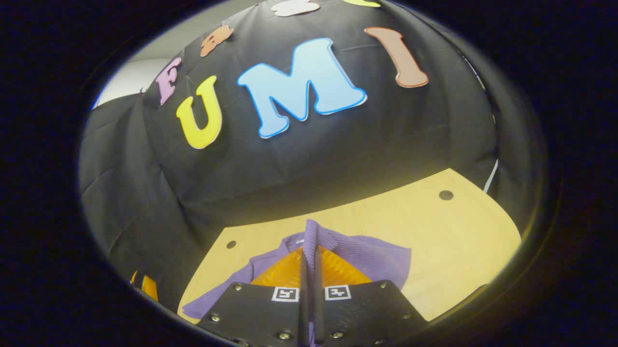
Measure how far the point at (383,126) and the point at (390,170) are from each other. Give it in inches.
approx. 7.0 in

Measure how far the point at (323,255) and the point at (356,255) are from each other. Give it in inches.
approx. 3.3 in

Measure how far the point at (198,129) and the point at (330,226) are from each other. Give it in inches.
approx. 26.2 in

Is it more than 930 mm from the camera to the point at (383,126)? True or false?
false

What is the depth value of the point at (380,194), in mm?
approx. 535 mm

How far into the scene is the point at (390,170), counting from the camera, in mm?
approx. 489 mm

